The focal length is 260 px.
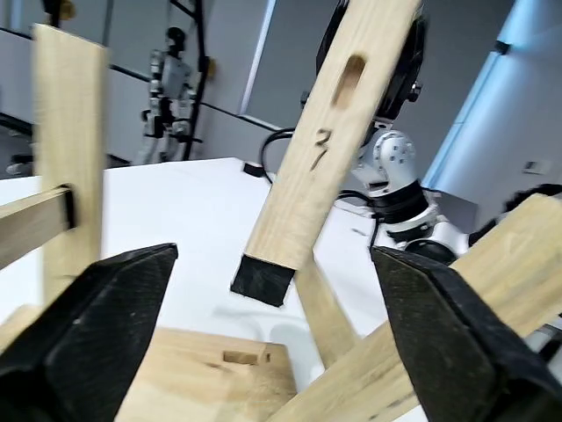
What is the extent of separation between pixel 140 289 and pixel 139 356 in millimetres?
19

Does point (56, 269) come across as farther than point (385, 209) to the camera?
No

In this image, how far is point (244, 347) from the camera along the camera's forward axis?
26.6 centimetres

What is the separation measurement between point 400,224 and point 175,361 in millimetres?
297

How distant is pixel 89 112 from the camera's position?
164mm

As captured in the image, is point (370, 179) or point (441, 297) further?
point (370, 179)

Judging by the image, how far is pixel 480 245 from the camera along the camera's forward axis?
111 mm

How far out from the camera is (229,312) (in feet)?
1.112

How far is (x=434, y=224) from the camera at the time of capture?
0.342 m

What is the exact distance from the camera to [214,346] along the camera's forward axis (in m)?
0.255

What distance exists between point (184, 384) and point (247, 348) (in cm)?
6.8

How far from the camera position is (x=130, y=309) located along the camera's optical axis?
72 mm

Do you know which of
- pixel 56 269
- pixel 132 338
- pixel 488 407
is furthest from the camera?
pixel 56 269

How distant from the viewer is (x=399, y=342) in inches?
3.22

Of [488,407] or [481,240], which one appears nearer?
[488,407]

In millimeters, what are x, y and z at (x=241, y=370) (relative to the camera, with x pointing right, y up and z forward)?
(-36, -127, 241)

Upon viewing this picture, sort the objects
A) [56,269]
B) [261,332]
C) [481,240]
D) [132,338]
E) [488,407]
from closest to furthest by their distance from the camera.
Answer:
[488,407]
[132,338]
[481,240]
[56,269]
[261,332]

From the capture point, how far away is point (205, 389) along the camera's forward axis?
21.5 centimetres

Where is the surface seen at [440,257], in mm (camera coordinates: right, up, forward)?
(190, -33, 319)

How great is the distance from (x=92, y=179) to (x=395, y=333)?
19.7 centimetres

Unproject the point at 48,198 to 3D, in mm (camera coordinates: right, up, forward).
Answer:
(-136, 19, 156)

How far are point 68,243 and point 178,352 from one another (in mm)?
125
